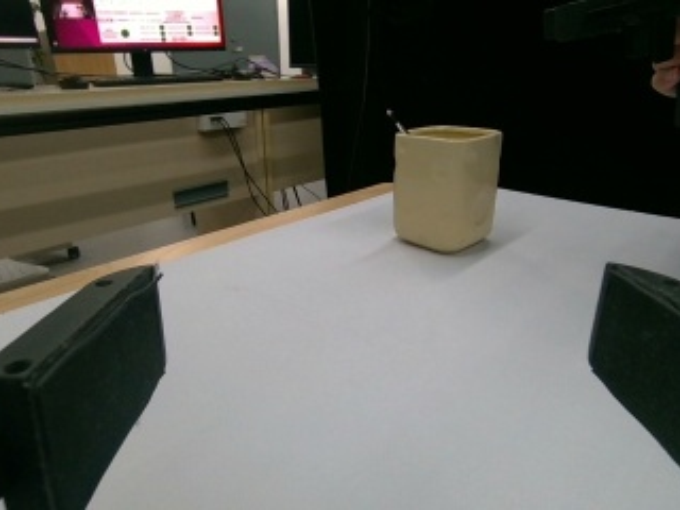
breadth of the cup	0.10 m
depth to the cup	0.41 m
